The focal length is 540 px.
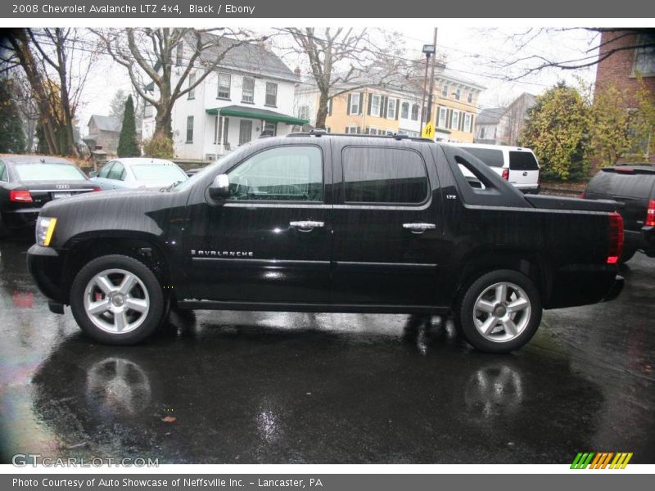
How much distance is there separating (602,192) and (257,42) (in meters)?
22.4

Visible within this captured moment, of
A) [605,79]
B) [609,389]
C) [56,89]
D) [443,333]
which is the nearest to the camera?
[609,389]

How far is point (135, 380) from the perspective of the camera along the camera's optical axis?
412 centimetres

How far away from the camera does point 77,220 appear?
15.5 feet

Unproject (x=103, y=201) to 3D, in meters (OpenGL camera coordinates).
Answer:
(-1.97, 0.39, -4.76)

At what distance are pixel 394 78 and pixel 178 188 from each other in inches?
1376

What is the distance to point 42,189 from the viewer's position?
948 centimetres

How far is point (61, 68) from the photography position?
27.5 m

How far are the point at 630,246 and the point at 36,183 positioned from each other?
1012cm

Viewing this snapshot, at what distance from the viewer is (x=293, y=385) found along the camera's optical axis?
13.6 feet

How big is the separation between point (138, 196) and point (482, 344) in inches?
132

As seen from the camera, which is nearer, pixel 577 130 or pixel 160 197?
pixel 160 197

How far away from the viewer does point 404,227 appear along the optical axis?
4.75 metres

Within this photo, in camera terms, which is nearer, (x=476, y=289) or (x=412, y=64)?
(x=476, y=289)

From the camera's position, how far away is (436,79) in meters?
51.1

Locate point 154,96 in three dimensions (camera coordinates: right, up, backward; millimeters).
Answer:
(-14548, 12553, -45500)

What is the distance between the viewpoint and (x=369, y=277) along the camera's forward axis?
479 cm

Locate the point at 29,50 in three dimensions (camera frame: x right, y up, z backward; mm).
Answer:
(-13669, 8969, -24875)

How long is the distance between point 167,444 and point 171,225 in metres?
2.07

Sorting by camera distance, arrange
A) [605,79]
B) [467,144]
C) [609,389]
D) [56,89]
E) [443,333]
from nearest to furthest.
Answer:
[609,389], [443,333], [467,144], [605,79], [56,89]

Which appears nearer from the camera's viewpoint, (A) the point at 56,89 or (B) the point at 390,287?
(B) the point at 390,287

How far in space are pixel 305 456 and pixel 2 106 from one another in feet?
103

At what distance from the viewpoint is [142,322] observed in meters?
4.77
